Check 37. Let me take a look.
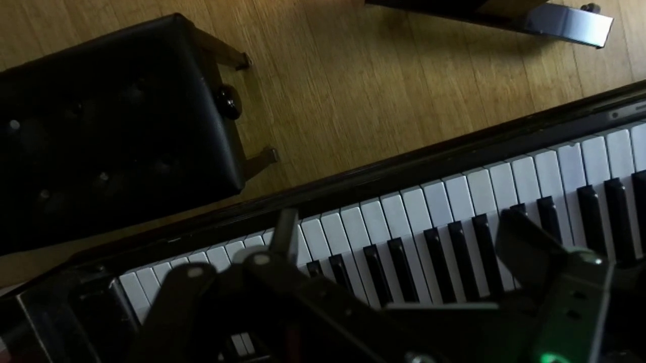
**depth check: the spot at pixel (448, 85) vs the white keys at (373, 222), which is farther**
the spot at pixel (448, 85)

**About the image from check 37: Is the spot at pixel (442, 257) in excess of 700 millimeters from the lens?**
nope

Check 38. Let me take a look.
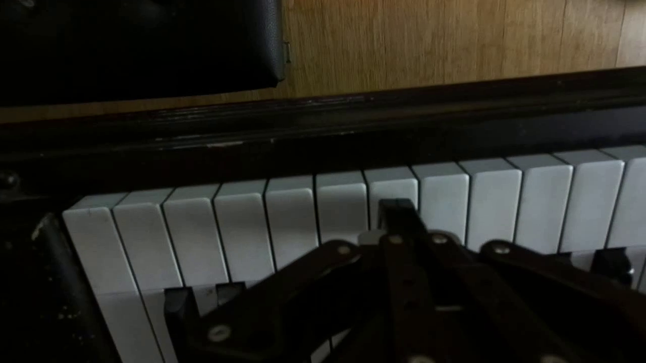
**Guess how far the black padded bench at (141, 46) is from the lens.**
403 millimeters

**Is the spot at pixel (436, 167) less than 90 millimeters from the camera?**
nope

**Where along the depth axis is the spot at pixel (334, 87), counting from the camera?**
887 millimeters

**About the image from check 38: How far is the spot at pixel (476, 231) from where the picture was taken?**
179 millimeters

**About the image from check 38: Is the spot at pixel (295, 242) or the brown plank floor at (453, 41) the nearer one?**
the spot at pixel (295, 242)

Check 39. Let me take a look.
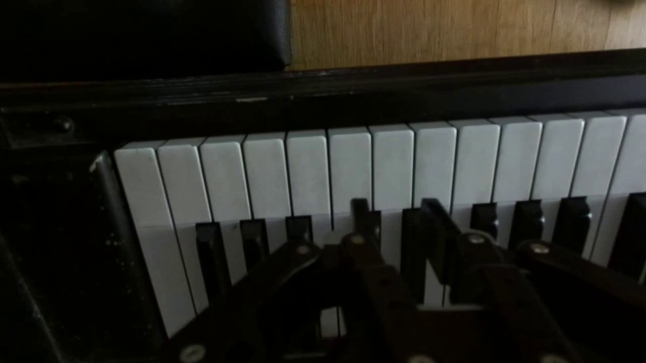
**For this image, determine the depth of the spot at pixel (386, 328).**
77 millimeters

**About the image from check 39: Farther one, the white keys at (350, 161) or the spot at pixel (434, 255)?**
the white keys at (350, 161)

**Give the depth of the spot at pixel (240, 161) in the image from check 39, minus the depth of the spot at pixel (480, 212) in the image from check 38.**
29 millimeters

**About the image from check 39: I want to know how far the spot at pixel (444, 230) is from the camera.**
138 millimeters

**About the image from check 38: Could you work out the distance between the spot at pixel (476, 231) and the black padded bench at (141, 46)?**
393 millimeters

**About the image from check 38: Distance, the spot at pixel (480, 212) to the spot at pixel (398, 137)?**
53 millimeters

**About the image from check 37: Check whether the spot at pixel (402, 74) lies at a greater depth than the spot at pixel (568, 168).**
yep

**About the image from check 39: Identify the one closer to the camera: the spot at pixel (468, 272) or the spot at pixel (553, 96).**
the spot at pixel (468, 272)

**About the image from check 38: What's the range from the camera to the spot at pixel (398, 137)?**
178 millimeters

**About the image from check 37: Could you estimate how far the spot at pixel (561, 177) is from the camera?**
391 millimeters

